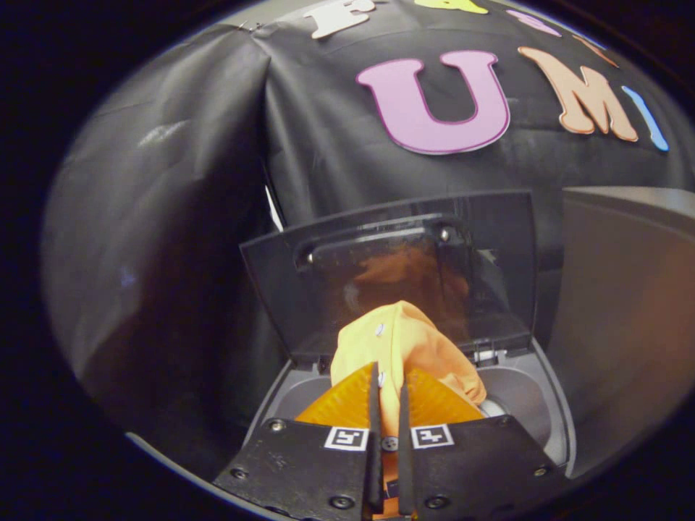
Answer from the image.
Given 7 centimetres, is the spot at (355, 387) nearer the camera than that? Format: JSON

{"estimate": false}

